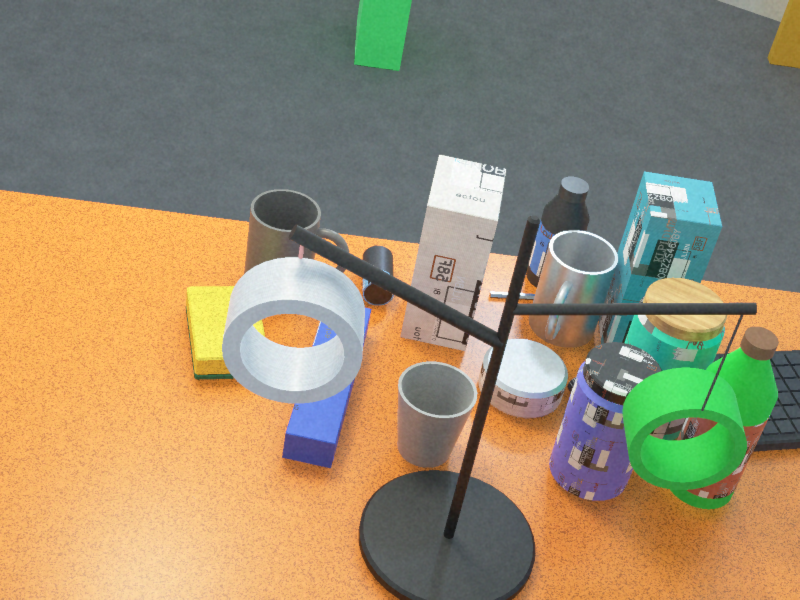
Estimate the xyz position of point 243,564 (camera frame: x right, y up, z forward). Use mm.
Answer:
(-132, -222, 1138)

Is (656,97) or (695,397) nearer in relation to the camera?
(695,397)

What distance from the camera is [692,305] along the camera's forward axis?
1.001m

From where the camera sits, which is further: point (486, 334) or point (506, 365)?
point (506, 365)

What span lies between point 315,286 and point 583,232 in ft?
1.661

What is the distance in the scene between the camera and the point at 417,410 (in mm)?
1199

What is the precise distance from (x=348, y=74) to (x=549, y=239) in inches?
78.70

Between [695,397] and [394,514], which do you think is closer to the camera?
[695,397]

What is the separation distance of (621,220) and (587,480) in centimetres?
188.6

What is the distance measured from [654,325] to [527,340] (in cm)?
15.7

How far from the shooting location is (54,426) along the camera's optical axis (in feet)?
4.011

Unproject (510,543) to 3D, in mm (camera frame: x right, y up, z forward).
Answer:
(96, -213, 1182)

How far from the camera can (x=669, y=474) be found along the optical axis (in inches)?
44.48

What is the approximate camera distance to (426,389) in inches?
49.76

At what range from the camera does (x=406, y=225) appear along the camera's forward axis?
2918mm

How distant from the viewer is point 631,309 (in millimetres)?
1003

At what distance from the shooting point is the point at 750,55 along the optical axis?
12.341 feet
